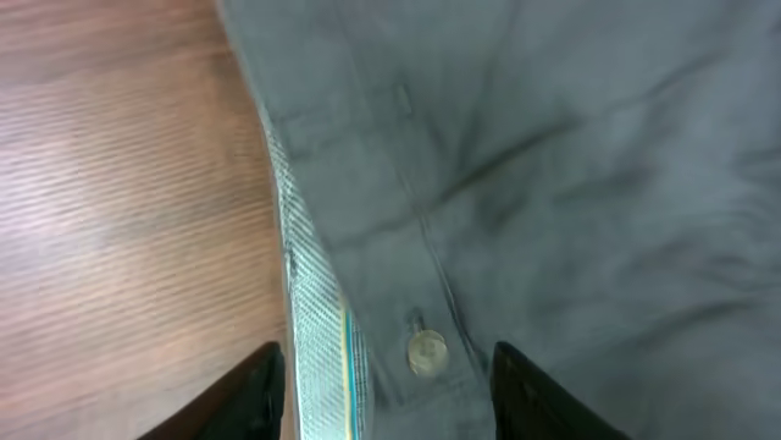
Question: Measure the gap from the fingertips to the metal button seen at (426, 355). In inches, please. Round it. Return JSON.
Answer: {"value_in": 3}

